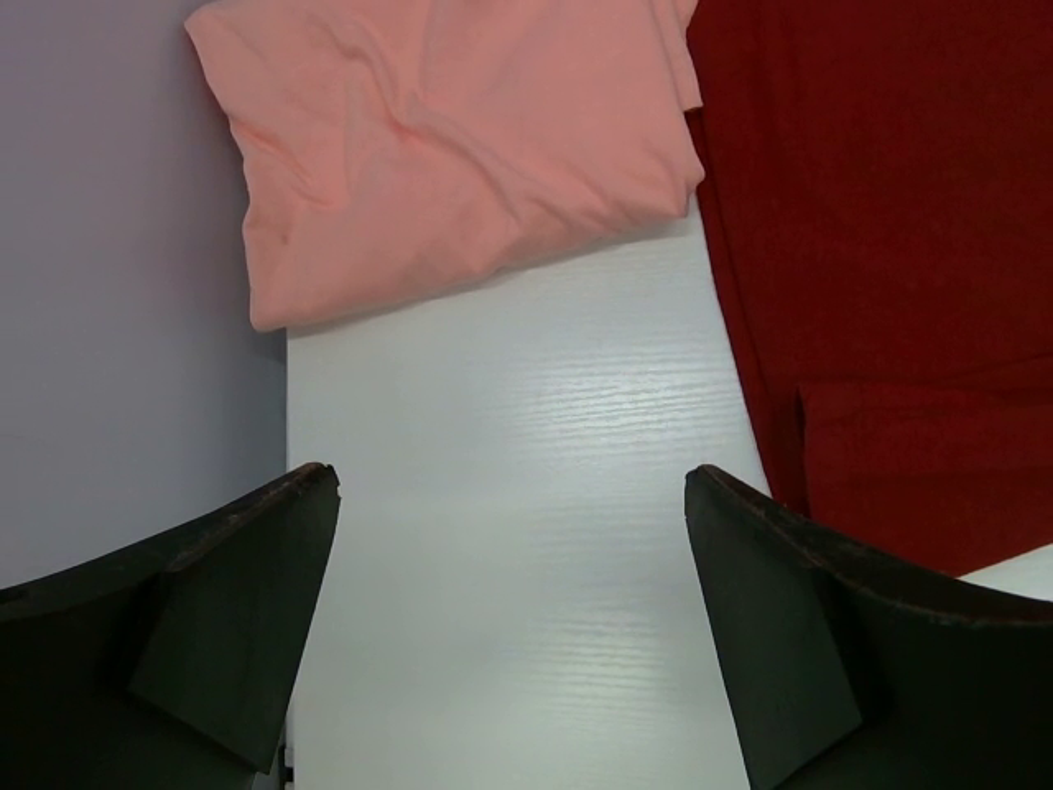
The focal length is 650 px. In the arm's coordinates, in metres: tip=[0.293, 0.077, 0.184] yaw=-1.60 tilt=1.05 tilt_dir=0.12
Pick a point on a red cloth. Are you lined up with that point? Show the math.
Red cloth: pixel (876, 135)
Spot straight below the gripper: (606, 486)
Error right in the picture ~ 0.131 m
Error up in the picture ~ 0.162 m
Picture right, in the arm's axes = (cos(yaw), sin(yaw)) = (cos(-1.60), sin(-1.60)) = (-0.029, -1.000)
Picture up, in the arm's axes = (-sin(yaw), cos(yaw)) = (1.000, -0.029)
Move = error right * picture right + error up * picture up = 0.131 * (-0.029, -1.000) + 0.162 * (1.000, -0.029) = (0.158, -0.136) m
Target = tip + move = (0.293, 0.077) + (0.158, -0.136) = (0.451, -0.059) m
Length of the move = sqrt(0.158**2 + (-0.136)**2) = 0.208 m
Lined up (within 0.02 m)? 0.208 >= 0.02, so no
